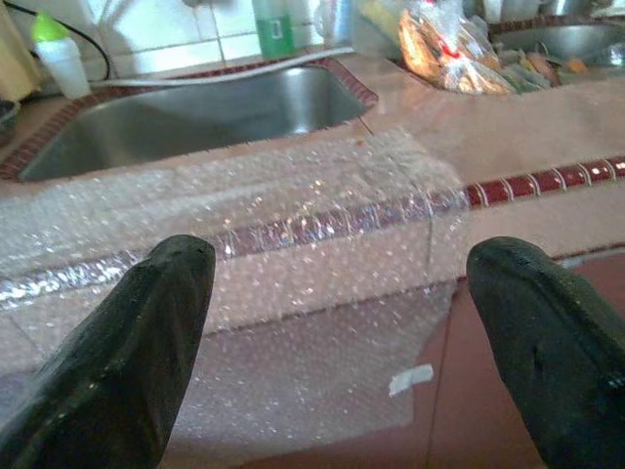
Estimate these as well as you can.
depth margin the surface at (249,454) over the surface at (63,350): 0.474 meters
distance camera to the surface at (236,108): 0.675 meters
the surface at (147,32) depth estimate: 0.674 meters
